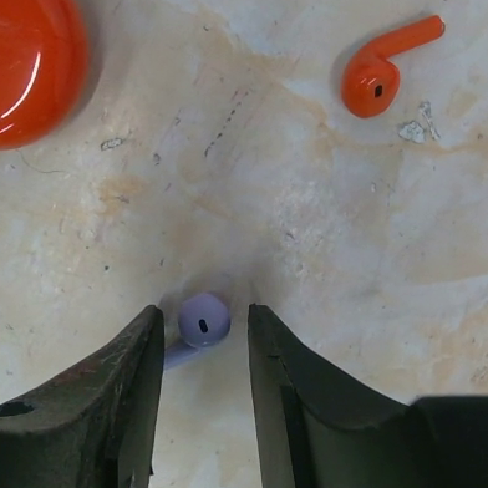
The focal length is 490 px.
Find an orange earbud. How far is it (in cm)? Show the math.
Position in the image: (371, 80)
Edges: (350, 109), (414, 23)
Apparent size = √((414 - 350)² + (109 - 23)²) = 107 px
Real size ≈ 2.8 cm
Depth = focal length × real size / apparent size = 490 × 2.8 / 107 = 12.8 cm
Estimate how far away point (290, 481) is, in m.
0.075
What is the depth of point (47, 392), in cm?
8.1
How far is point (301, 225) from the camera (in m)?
0.146
